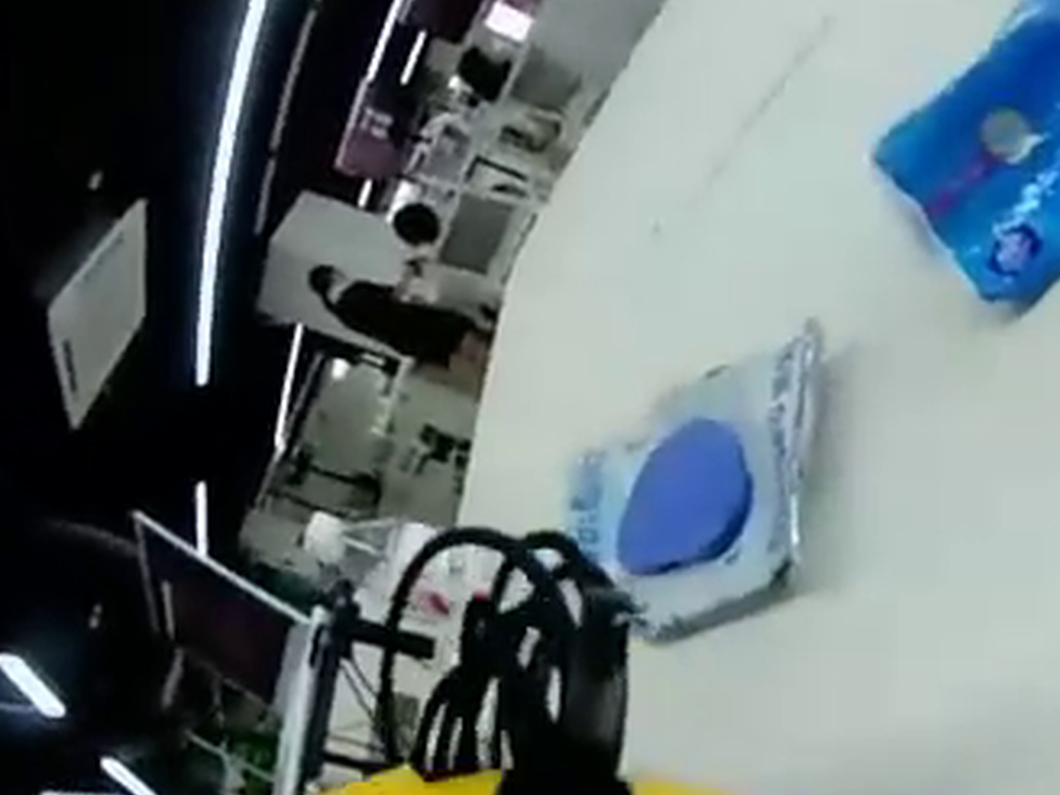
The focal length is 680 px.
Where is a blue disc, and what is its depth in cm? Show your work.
Position in the image: (696, 489)
Edge pixels: (655, 573), (727, 428)
Size in the image = sqrt((727 - 655)^2 + (573 - 428)^2) = 162 px
Actual size: about 7.9 cm
Distance from the camera = focal length * actual size / size in the image = 680 * 7.9 / 162 = 33.2 cm
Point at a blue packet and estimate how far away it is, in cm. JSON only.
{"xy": [1038, 156], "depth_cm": 16.0}
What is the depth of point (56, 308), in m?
2.370
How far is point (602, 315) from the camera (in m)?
0.590
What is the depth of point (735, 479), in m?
0.285
